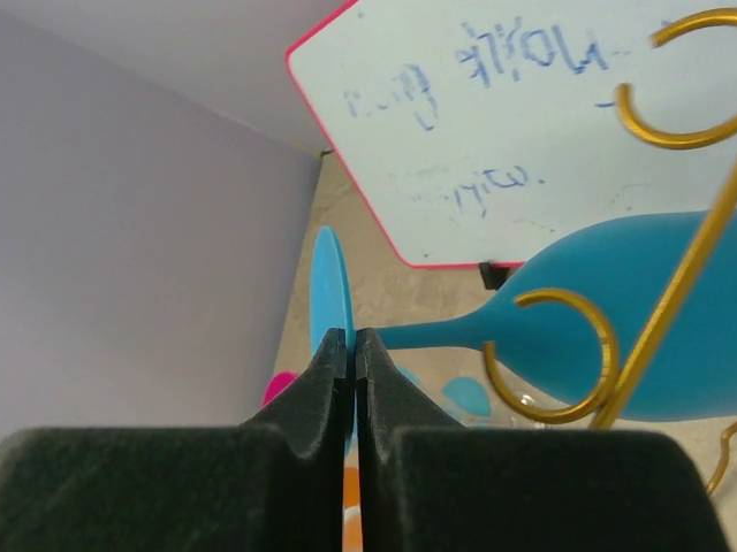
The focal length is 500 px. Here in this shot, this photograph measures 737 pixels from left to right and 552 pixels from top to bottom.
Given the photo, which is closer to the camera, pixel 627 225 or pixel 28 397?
pixel 627 225

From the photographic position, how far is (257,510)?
31 mm

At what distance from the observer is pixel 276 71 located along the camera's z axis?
68.2 centimetres

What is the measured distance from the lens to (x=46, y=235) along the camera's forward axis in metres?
0.71

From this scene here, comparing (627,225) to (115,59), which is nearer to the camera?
(627,225)

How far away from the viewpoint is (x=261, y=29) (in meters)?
0.58

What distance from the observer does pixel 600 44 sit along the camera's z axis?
1.095 ft

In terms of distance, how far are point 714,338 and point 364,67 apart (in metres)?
0.41

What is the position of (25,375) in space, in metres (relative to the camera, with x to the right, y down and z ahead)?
(-0.496, 0.144, 0.703)

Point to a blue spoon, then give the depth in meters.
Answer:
[712,311], 0.154 meters

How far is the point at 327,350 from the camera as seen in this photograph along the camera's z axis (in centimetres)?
11.8

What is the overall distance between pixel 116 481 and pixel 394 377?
73 millimetres

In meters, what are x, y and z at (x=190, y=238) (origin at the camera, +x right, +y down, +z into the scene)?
(-0.303, -0.063, 0.844)

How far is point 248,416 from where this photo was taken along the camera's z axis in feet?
3.02

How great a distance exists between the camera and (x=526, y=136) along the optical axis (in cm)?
41.5

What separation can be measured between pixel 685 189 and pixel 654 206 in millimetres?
27

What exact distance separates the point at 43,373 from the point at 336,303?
745 millimetres

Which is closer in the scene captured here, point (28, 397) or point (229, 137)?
point (28, 397)

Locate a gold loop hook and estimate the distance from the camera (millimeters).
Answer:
(562, 355), 164 millimeters
